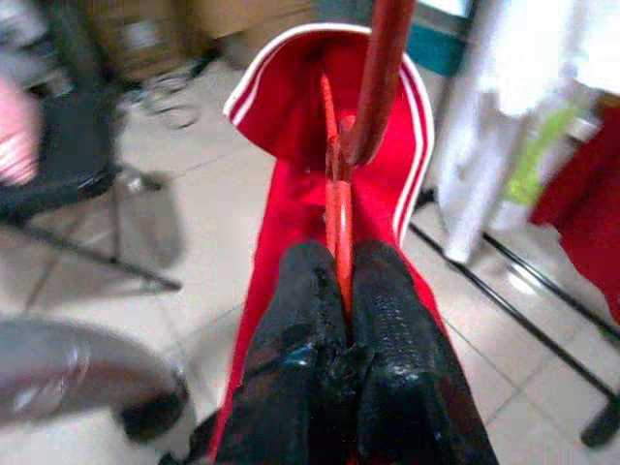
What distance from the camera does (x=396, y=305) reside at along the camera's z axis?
6.6 centimetres

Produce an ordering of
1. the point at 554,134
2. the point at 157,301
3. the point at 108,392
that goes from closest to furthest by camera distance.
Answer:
the point at 108,392 < the point at 554,134 < the point at 157,301

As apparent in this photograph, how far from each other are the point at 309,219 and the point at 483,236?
3.634 feet

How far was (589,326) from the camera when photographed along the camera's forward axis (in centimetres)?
93.8

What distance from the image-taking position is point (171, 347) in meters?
0.913

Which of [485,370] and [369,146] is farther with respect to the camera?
[485,370]

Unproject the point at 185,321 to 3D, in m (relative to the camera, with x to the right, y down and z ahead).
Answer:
(-0.303, 0.226, 0.956)

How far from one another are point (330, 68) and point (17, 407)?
0.407 metres

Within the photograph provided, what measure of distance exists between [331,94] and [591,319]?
109.9cm

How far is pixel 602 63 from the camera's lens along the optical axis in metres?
0.525

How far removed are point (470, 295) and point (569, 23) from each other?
640 millimetres

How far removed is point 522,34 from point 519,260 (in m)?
0.645

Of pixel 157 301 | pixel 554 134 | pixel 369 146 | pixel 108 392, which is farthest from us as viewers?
pixel 157 301

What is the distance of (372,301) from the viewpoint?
0.219 feet

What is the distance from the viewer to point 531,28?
0.617 metres

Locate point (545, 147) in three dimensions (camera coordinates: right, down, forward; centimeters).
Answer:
(43.2, -14.7, 71.9)

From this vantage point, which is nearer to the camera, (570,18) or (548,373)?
(570,18)

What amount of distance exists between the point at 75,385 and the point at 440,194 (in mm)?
971

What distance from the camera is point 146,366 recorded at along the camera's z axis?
1.622 ft

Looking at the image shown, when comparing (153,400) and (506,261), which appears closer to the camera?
(153,400)

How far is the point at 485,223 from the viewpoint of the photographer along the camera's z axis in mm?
916

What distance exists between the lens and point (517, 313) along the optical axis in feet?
3.196

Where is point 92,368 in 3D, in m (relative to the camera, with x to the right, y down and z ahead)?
(-0.229, 0.148, 0.412)
